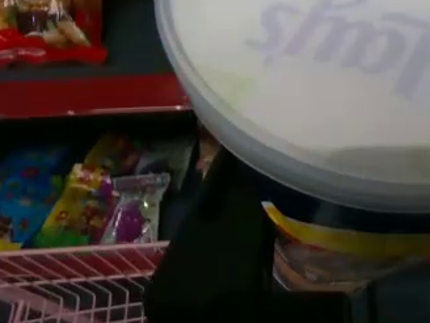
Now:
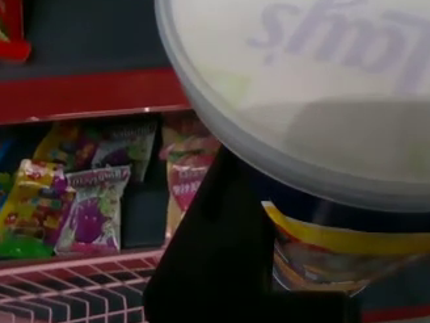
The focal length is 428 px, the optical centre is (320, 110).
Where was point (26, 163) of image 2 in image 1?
[78, 167]
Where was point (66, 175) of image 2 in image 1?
[112, 179]
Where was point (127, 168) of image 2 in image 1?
[167, 176]
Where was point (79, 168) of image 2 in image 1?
[124, 174]
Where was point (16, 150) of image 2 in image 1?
[70, 156]
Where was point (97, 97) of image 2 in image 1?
[159, 94]
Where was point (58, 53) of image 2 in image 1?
[129, 57]
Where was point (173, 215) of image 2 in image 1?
hidden
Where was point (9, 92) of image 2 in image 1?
[89, 87]
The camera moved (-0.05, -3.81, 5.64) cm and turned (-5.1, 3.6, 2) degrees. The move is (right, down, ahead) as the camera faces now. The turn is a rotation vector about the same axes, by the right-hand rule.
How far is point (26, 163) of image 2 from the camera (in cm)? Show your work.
Match in image 1: (78, 167)
Lens distortion: small
Without the rotation = (78, 167) rotated by (5.1, -3.6, -2) degrees = (45, 139)
Parallax in y = 139 - 163 = -24 px
Pixels from centre = 139 - 110 = 29 px
Depth = (focal length * move down - pixels from centre * move ahead) / parallax = (428 * (-3.81) - 29 * 5.64) / (-24) = (-1630.68 - 163.56) / (-24) = -1794.24 / (-24) = 74.8 cm
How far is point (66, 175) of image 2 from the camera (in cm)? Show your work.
Match in image 1: (112, 179)
Lens distortion: small
Without the rotation = (112, 179) rotated by (5.1, -3.6, -2) degrees = (82, 150)
Parallax in y = 150 - 175 = -25 px
Pixels from centre = 150 - 110 = 40 px
Depth = (focal length * move down - pixels from centre * move ahead) / parallax = (428 * (-3.81) - 40 * 5.64) / (-25) = (-1630.68 - 225.6) / (-25) = -1856.28 / (-25) = 74.3 cm
